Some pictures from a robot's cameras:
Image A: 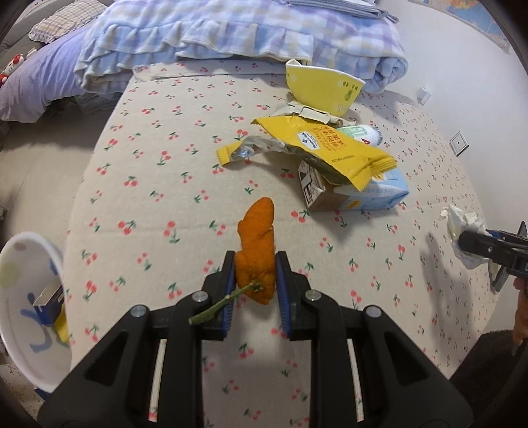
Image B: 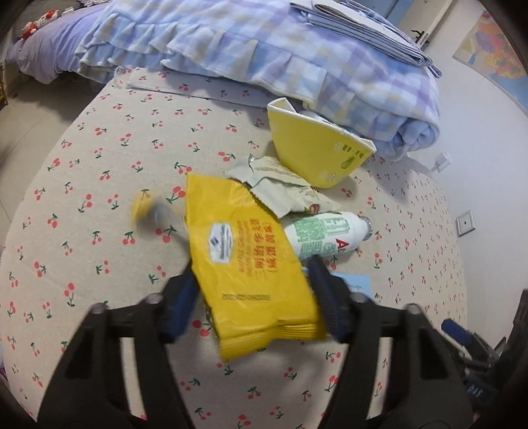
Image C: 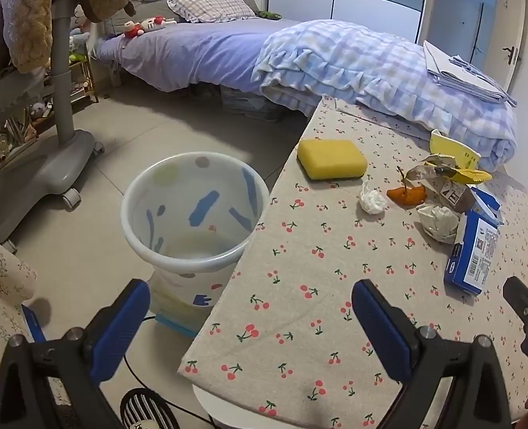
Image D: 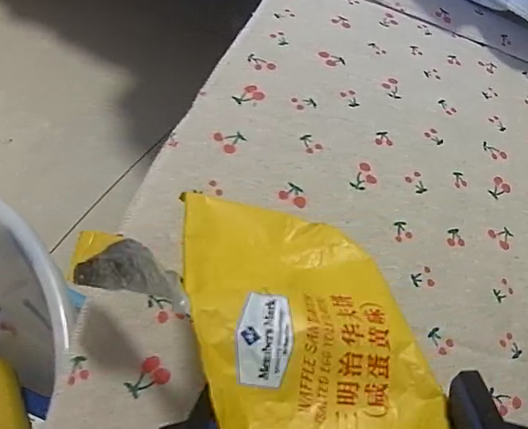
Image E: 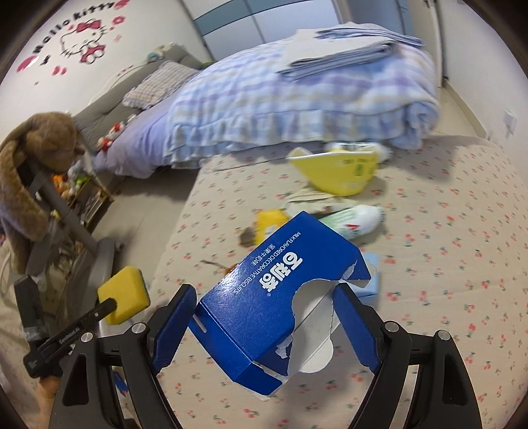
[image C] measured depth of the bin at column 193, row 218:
43.3 cm
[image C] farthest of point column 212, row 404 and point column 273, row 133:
Point column 273, row 133
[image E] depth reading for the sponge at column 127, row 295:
21.4 cm
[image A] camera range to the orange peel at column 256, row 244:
11.4 cm
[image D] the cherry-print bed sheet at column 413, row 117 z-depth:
28.0 cm
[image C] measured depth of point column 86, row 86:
106.6 cm
